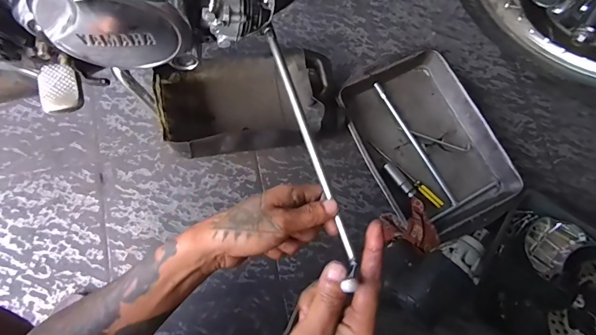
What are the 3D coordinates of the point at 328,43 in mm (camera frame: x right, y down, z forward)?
(64, -264, 774)

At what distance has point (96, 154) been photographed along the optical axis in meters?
0.69

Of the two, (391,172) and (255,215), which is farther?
(391,172)

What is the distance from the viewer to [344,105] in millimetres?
726

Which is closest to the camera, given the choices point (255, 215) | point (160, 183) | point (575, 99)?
point (255, 215)

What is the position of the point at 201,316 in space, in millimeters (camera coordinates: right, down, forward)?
(-168, 258, 631)

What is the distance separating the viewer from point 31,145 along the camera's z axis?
2.237 feet

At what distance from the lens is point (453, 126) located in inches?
29.24

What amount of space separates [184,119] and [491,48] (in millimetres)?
659

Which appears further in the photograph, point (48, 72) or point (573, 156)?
point (573, 156)

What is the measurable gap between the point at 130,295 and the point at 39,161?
0.51 m

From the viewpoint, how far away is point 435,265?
45.6 cm

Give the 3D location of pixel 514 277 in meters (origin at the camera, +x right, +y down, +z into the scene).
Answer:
(0.378, 0.191, 0.650)

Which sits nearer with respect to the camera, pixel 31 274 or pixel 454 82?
pixel 31 274

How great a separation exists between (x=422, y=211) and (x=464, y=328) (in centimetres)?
21.8

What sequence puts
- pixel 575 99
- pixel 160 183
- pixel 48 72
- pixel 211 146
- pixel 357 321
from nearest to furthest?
pixel 357 321
pixel 48 72
pixel 211 146
pixel 160 183
pixel 575 99

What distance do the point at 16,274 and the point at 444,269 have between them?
69.5 cm

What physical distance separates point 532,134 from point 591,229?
202 millimetres

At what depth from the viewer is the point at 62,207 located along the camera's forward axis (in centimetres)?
65.9

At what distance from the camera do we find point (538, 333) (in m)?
0.63

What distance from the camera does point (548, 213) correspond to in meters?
0.69

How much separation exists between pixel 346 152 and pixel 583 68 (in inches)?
18.38

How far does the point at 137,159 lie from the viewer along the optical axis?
0.69m
